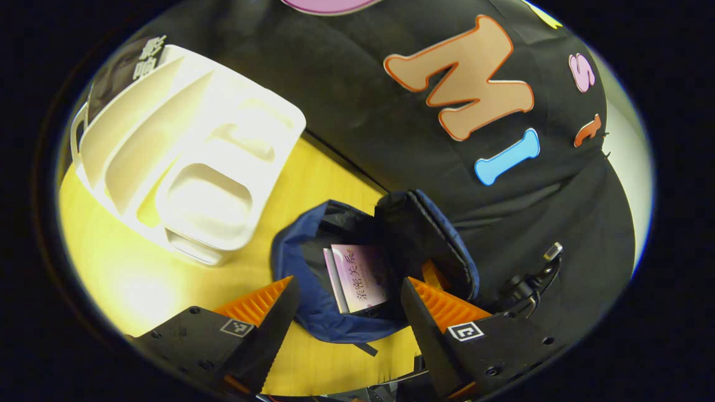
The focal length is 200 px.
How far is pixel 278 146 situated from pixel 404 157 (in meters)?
0.397

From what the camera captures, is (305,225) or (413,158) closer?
(305,225)

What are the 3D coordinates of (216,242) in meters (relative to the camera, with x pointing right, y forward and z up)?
(-0.142, 0.163, -0.048)

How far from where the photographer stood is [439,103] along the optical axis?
0.377 m

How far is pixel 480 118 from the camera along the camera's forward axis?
1.294 ft

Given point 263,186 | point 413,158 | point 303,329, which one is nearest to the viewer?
point 263,186

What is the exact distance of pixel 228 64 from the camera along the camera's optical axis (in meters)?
0.325

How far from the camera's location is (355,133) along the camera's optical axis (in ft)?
1.643

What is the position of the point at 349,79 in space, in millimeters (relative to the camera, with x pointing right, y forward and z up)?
(-16, 354, 291)

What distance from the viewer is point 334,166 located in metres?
0.599

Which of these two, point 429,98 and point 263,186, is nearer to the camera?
point 263,186

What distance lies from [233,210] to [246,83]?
212 millimetres

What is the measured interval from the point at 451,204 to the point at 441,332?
2.348 ft

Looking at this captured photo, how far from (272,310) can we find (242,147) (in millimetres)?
218

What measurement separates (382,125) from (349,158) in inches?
6.69

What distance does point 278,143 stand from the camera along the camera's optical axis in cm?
24.7

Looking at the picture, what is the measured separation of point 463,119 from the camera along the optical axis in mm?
406

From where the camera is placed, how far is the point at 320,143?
1.828ft

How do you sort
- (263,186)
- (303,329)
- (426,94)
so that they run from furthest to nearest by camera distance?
1. (426,94)
2. (303,329)
3. (263,186)

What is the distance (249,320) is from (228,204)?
0.164 meters

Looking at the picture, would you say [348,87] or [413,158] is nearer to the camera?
[348,87]

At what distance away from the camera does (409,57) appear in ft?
0.932

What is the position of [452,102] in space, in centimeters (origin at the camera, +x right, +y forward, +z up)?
(21.6, 36.6, 25.1)
